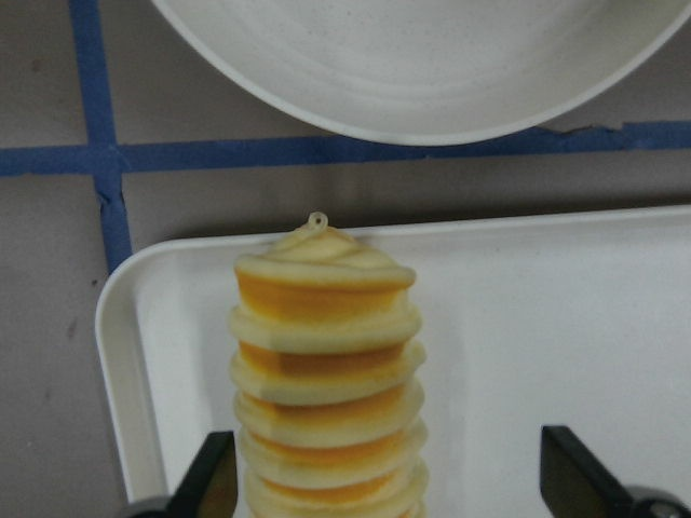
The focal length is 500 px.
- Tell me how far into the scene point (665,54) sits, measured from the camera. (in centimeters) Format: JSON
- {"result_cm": 17.4}
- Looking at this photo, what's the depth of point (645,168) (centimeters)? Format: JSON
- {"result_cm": 18.3}
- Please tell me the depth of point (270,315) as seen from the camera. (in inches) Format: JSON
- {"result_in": 5.9}
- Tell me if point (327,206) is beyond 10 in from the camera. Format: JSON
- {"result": false}
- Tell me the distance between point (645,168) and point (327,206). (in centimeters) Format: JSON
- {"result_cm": 11.8}
